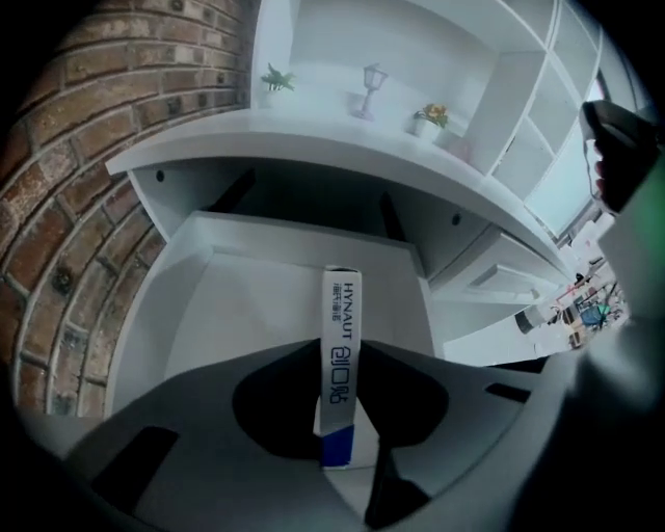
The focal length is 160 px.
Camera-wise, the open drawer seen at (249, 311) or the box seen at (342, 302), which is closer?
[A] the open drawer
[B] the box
B
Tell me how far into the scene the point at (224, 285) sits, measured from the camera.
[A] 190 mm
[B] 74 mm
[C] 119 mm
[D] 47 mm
A
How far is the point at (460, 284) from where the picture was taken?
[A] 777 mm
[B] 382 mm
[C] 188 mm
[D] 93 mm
C
